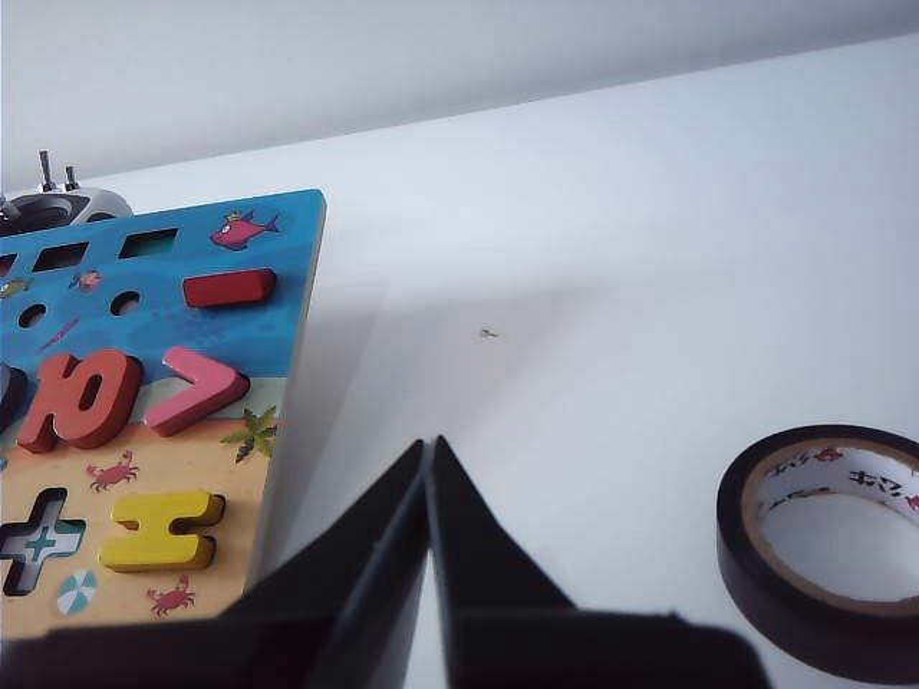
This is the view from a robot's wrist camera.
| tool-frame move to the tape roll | 0.091 m to the right; 0.038 m down; 0.013 m back. |
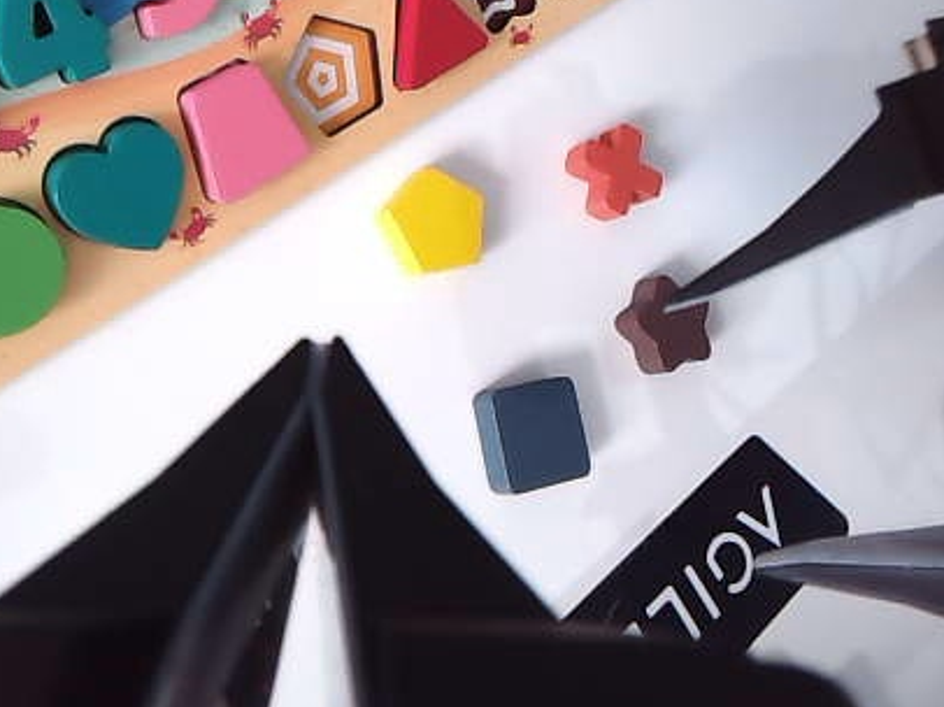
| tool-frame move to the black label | 0.119 m to the right; 0.236 m down; 0.194 m forward. |
